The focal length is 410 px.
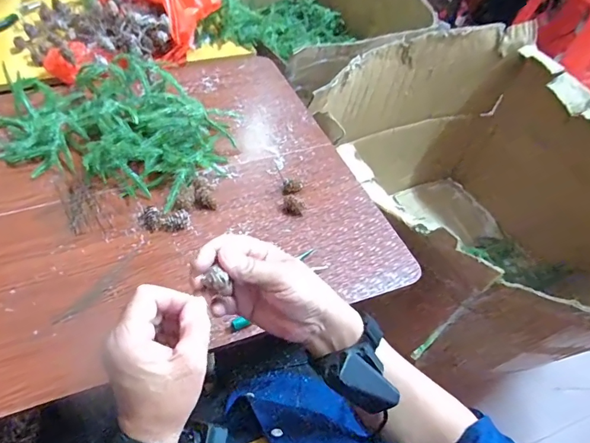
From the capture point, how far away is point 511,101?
4.204 feet

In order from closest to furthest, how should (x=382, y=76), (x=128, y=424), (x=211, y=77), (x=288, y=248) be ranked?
1. (x=128, y=424)
2. (x=288, y=248)
3. (x=211, y=77)
4. (x=382, y=76)

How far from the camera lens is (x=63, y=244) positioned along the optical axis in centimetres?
51.4

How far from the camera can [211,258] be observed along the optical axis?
0.333 meters

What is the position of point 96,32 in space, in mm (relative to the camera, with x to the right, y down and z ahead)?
(-365, -340, 748)

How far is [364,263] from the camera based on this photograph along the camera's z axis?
0.585 meters

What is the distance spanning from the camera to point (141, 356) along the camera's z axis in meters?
0.278

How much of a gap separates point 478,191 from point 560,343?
0.947 m

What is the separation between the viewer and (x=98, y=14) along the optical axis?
76.3cm

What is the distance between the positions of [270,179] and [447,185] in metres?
0.960

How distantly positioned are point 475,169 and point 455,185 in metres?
0.135

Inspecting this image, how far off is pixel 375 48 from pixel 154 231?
676 millimetres

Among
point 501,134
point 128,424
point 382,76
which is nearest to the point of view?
point 128,424

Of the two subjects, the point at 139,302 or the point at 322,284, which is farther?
the point at 322,284

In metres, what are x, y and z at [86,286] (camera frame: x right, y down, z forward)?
(-0.264, 0.082, 0.480)

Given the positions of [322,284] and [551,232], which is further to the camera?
[551,232]

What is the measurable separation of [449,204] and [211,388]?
1.079m

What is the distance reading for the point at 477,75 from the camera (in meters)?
1.244

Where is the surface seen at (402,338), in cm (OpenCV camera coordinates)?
(19.0, 21.6, 75.0)

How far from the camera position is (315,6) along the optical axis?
57.41 inches

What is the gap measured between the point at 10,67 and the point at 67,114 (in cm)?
30.0

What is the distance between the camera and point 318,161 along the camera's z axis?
0.690m

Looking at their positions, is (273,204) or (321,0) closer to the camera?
(273,204)
